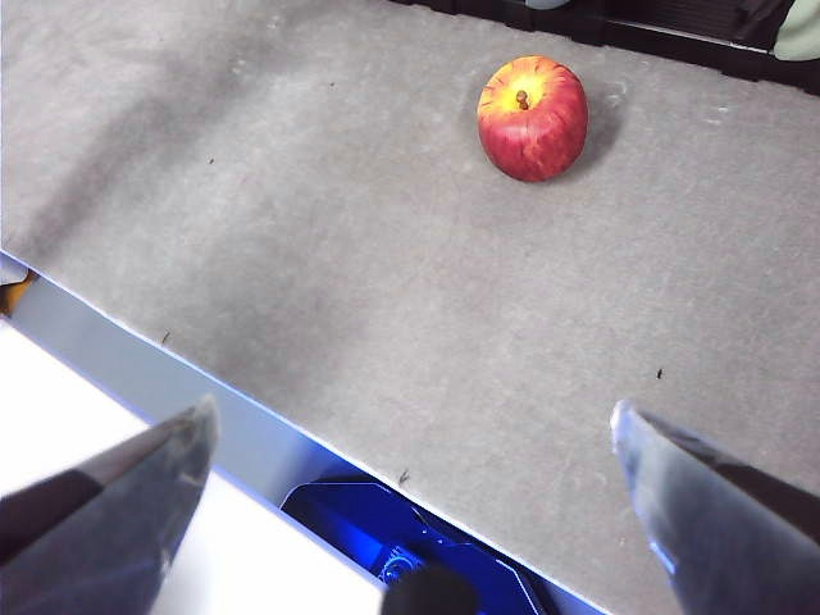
Compared with the fingertips, the apple sits off to the side by 7 centimeters right.
To point right at the apple, the image-frame shift for the gripper is up.
Moving straight along its axis, the tool tip reaches the level of the apple after 25 centimeters.
